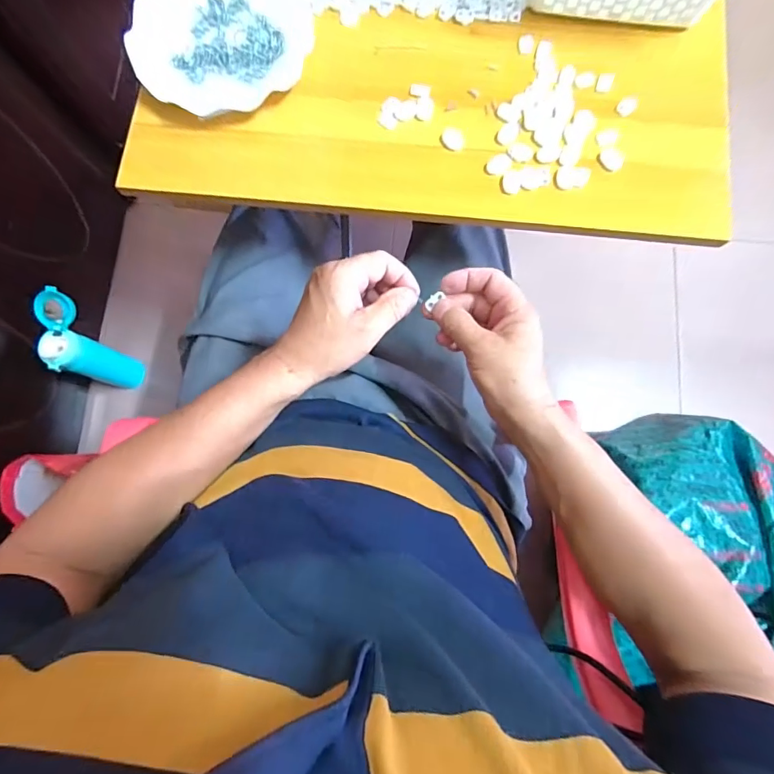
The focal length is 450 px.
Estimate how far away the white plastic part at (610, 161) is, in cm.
43.6
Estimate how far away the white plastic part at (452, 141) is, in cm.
44.9
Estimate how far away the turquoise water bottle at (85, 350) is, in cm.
81.9
